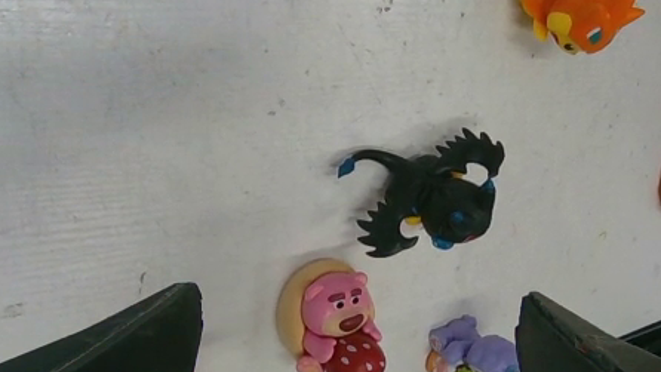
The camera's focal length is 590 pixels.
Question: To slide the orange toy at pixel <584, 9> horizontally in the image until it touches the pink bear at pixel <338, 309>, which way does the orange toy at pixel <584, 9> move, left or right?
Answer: Left

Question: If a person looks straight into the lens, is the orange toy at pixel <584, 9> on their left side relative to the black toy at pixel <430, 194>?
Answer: Yes

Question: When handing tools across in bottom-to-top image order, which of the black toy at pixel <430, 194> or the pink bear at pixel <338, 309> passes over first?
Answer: The pink bear

